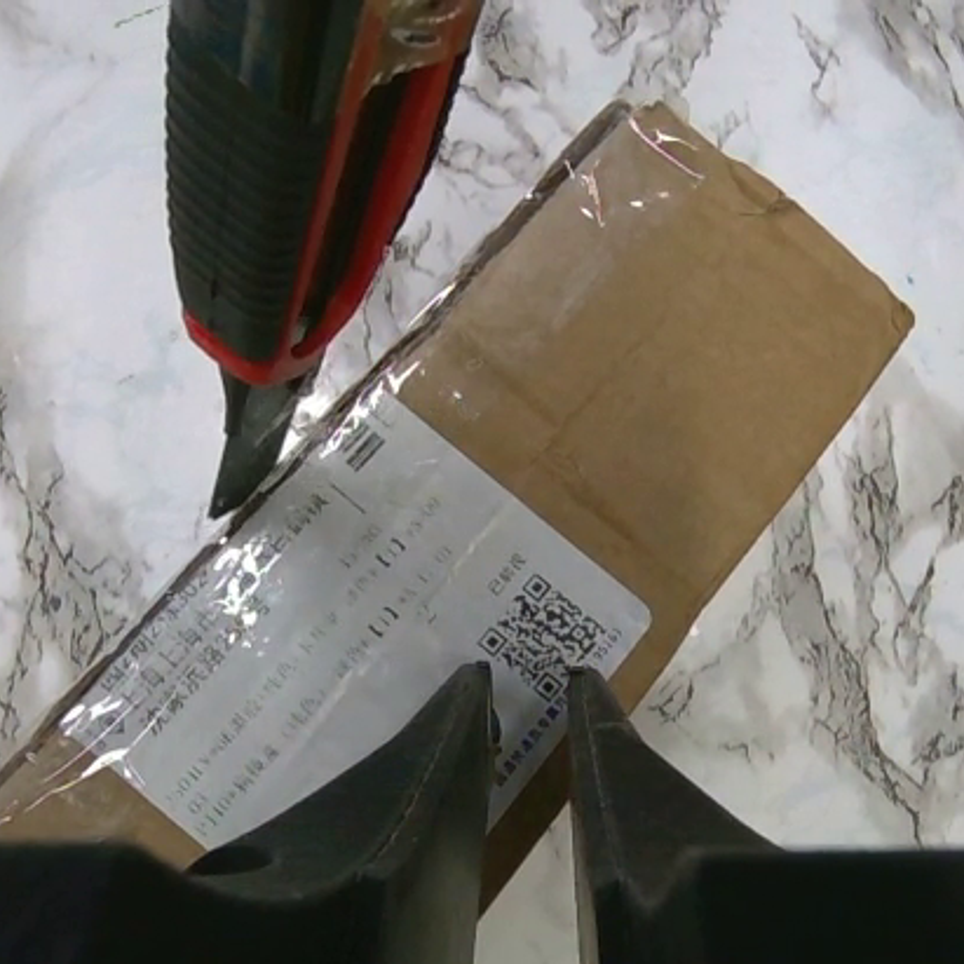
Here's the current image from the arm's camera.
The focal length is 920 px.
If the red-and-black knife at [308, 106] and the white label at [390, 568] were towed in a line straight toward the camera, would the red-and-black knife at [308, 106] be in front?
yes
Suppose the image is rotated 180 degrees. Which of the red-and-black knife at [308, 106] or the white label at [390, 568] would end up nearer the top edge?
the white label
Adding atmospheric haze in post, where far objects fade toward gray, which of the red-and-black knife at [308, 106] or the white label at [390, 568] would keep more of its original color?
the red-and-black knife
